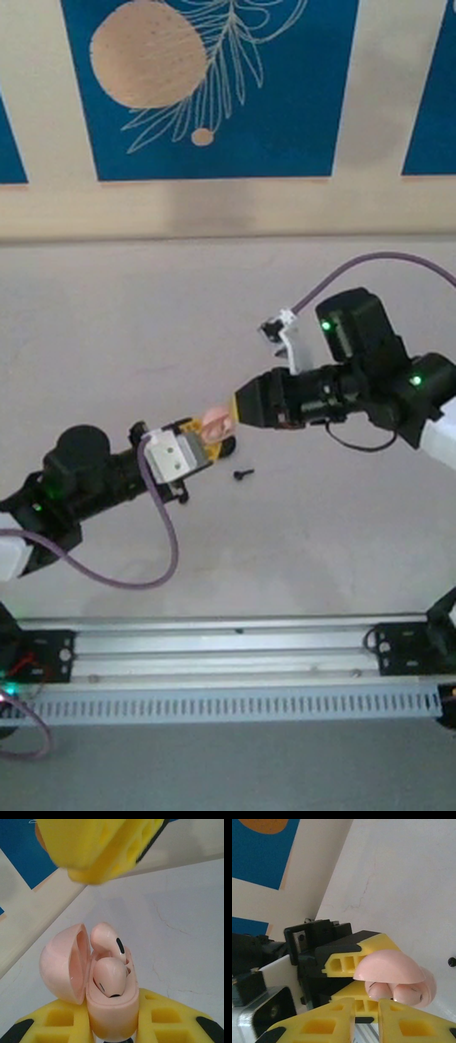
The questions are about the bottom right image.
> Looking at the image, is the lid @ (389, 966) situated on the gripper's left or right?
right
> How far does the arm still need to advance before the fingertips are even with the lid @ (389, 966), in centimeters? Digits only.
4.3
